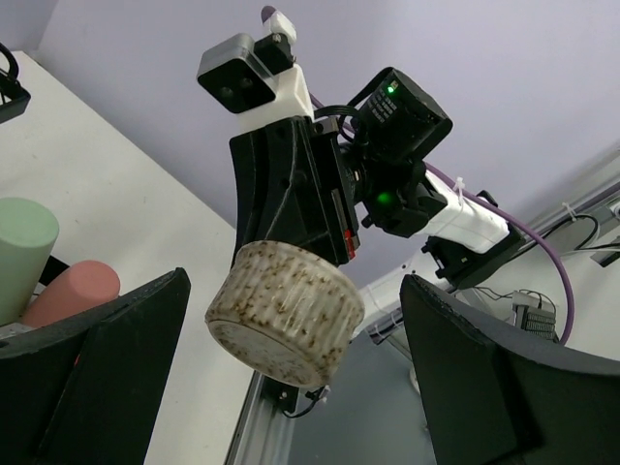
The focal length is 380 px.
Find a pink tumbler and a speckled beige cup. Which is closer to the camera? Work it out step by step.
Pink tumbler: pixel (89, 285), depth ≈ 39.0 cm
Speckled beige cup: pixel (285, 312), depth ≈ 15.5 cm
Depths: 15.5 < 39.0
Answer: speckled beige cup
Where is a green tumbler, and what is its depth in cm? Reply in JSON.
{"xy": [29, 227], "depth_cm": 35.7}
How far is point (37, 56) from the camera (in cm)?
78.4
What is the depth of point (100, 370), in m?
0.088
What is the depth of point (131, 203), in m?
0.691
